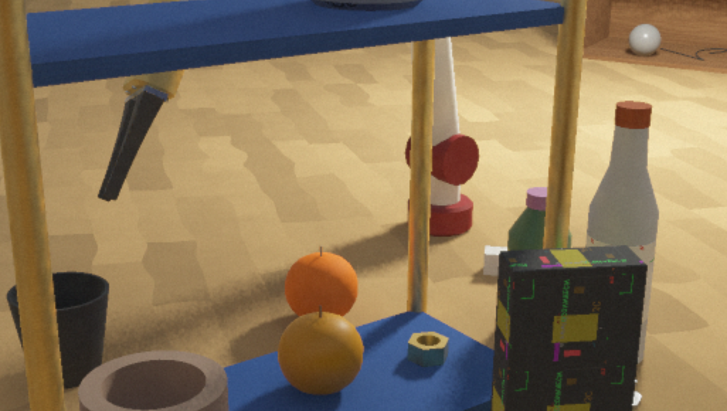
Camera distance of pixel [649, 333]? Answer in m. 0.983 meters
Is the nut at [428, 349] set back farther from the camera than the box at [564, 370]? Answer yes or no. yes
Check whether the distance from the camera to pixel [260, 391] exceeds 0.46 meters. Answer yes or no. yes
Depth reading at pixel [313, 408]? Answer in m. 0.822 meters
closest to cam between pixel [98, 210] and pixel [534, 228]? pixel [534, 228]
